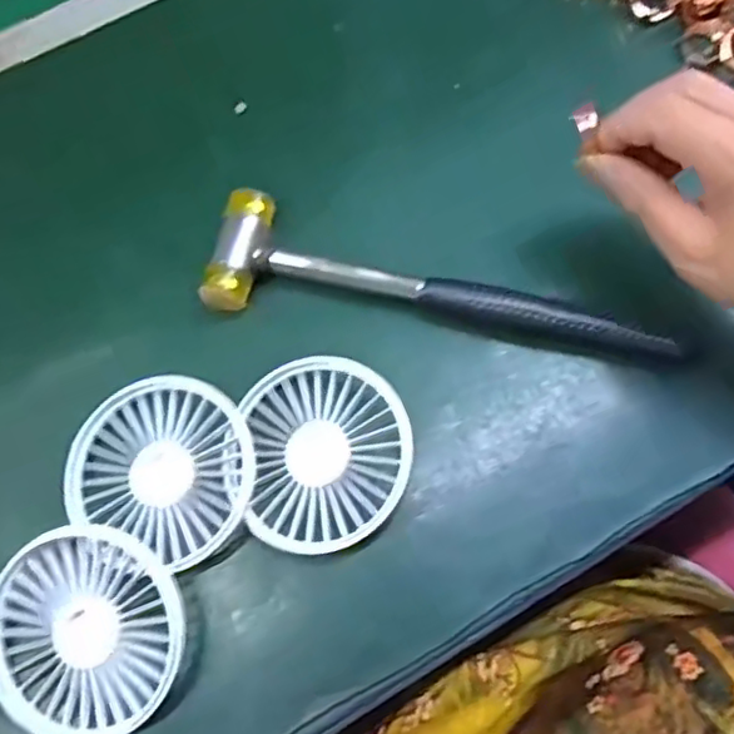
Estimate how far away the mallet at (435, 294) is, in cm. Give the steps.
Opposite edges: (198, 287), (679, 343)
Real size ≈ 24.4 cm
Size in the image = √((679 − 198)² + (343 − 287)²) = 484 px
Focal length ≈ 740 px
Distance = focal length × real size ÷ size in the image = 740 × 24.4 ÷ 484 = 37.3 cm
